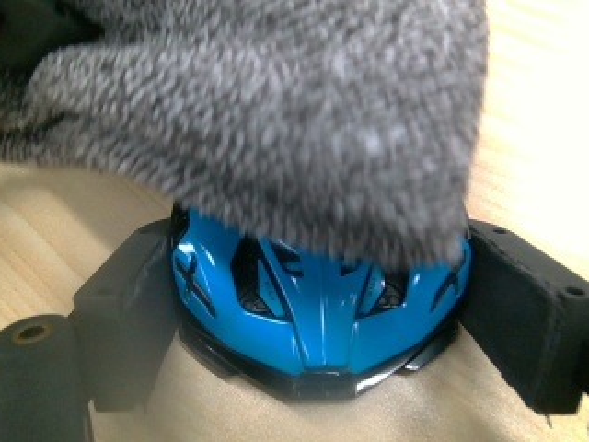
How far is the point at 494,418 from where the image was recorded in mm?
92

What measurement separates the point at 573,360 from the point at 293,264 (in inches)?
1.85

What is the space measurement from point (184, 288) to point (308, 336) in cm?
2.5

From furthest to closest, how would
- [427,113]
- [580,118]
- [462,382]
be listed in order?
[580,118] > [462,382] > [427,113]

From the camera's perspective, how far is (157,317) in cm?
7.2

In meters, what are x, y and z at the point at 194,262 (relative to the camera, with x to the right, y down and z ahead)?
(-0.019, 0.008, 0.074)

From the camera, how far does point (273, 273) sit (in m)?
0.073

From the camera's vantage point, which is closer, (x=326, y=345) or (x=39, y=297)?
(x=326, y=345)

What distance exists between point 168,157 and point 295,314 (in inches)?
1.55

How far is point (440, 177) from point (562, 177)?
85 mm

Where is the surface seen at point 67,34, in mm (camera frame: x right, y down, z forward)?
(-47, -39, 81)

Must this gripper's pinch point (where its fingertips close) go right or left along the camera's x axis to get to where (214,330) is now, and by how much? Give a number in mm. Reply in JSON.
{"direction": "left", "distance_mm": 20}

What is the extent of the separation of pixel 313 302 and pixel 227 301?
1.6 cm

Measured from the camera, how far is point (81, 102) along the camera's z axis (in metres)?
0.081

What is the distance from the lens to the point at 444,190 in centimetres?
6.7

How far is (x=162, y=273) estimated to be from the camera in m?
0.074

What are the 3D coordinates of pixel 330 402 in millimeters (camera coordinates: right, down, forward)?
(8, 42, 92)

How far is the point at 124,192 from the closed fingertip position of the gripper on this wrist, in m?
0.059

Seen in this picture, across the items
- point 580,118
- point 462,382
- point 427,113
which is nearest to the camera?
point 427,113

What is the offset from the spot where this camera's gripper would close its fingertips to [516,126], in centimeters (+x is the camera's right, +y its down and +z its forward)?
(7.0, -3.8, 2.4)

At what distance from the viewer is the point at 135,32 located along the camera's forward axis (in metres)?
0.081

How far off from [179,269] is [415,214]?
44 millimetres

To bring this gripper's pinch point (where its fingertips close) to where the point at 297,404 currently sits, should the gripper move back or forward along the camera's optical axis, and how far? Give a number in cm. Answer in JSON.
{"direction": "back", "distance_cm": 2.1}

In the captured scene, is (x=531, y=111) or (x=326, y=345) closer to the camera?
(x=326, y=345)

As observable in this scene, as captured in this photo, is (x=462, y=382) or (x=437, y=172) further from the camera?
(x=462, y=382)

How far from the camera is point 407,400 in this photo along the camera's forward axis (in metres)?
0.093

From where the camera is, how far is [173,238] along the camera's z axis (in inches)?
3.04
